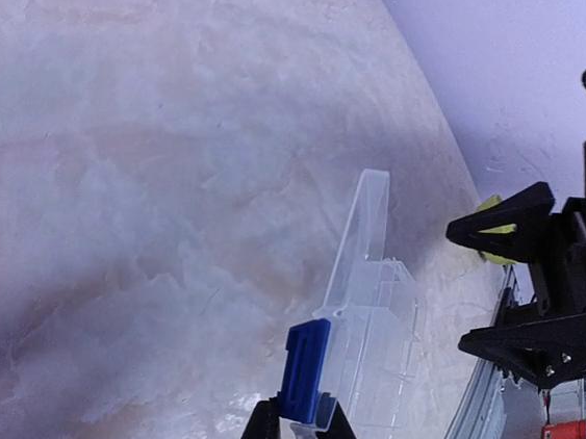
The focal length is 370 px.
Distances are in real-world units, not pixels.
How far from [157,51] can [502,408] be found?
1.817ft

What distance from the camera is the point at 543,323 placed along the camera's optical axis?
15.2cm

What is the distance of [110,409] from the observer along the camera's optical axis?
0.11 meters

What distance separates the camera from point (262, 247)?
195 millimetres

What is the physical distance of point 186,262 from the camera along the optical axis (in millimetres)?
159

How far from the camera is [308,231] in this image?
0.744 ft

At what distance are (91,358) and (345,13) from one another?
1.557 feet

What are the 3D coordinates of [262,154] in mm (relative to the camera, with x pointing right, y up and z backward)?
(-18, 39, -220)

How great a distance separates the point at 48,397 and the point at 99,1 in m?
0.20

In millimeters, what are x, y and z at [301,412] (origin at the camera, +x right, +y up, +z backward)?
(2, -46, -79)

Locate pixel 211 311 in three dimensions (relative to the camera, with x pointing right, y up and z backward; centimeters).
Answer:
(-3.7, -4.1, -15.9)

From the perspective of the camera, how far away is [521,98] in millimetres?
588

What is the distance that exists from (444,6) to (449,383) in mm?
696

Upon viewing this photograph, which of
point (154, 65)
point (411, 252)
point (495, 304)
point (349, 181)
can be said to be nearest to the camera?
point (154, 65)

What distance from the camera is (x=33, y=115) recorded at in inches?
4.85

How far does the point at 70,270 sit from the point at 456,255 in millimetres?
410

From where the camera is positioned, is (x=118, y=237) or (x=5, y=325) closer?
(x=5, y=325)

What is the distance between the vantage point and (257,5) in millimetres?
278

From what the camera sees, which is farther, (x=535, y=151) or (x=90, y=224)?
(x=535, y=151)

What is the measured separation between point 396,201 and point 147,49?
0.25m

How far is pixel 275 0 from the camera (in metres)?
0.30

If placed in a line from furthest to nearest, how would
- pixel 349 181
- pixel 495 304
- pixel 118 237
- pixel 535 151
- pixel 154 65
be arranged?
pixel 535 151 > pixel 495 304 > pixel 349 181 > pixel 154 65 > pixel 118 237

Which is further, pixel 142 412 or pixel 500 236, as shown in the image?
pixel 500 236
